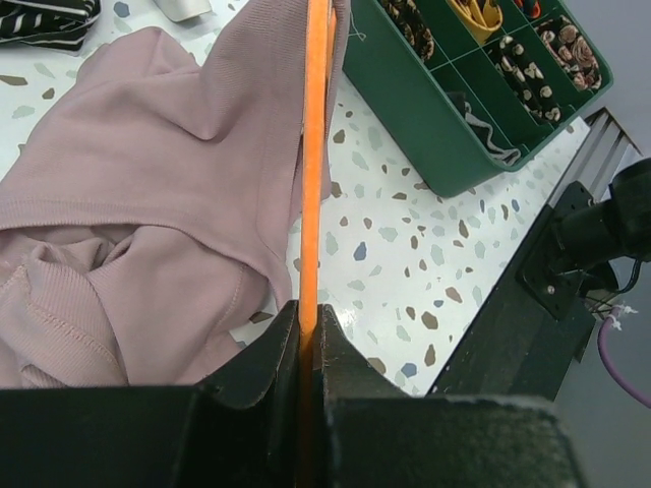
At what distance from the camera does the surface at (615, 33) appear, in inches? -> 21.7
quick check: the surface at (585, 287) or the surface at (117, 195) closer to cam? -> surface at (117, 195)
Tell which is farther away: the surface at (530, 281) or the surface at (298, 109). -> surface at (530, 281)
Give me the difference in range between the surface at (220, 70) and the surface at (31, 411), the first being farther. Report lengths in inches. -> 8.8
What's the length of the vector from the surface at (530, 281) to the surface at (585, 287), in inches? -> 3.9
